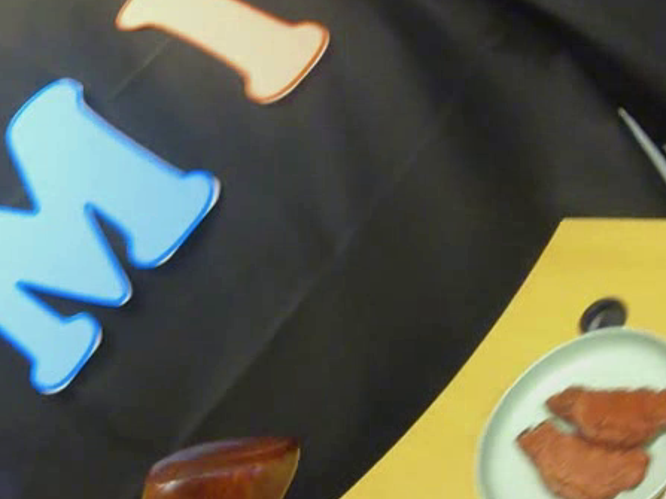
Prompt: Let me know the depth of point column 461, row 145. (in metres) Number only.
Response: 0.652

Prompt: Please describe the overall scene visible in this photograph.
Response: A dark cloth surface holds a blue letter M and a partly visible pale orange letter shape. At the lower right, a yellow area bears a pale green plate with reddish-brown pieces of what looks like meat, beside a small round black object. A glossy brown object is partly visible at the bottom edge, and a slender, pointed grey object enters from the right.

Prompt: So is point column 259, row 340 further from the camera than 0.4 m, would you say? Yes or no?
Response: Yes

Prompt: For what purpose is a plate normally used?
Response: Holding or serving food.

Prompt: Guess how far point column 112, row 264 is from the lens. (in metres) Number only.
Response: 0.497

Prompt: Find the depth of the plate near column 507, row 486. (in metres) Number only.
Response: 0.334

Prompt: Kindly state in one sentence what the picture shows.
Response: The picture shows colourful letter shapes on a dark cloth, alongside a yellow area with a pale plate of reddish-brown food and a partly visible glossy brown object.

